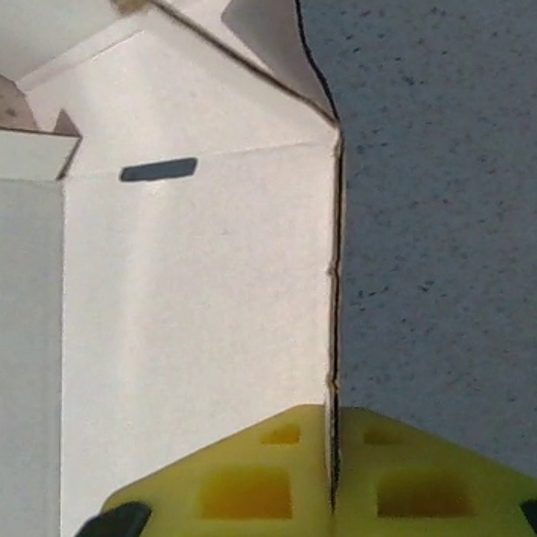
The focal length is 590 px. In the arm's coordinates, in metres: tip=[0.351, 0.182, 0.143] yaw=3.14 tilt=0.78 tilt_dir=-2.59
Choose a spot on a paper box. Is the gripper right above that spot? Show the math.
Paper box: pixel (108, 301)
Spot straight below the gripper: (113, 321)
Offset right in the image ≈ 0.001 m
Offset up in the image ≈ 0.004 m
Image right, in the arm's axes = (cos(yaw), sin(yaw)) = (cos(3.14), sin(3.14)) = (-1.000, 0.002)
Image up, in the arm's axes = (-sin(yaw), cos(yaw)) = (-0.002, -1.000)
Move = offset right * image right + offset up * image up = 0.001 * (-1.000, 0.002) + 0.004 * (-0.002, -1.000) = (-0.001, -0.004) m
Target = tip + move = (0.351, 0.182) + (-0.001, -0.004) = (0.350, 0.178) m
Length of the move = sqrt((-0.001)^2 + (-0.004)^2) = 0.004 m
Lined up (within 0.02 m)? 0.004 < 0.02, so yes
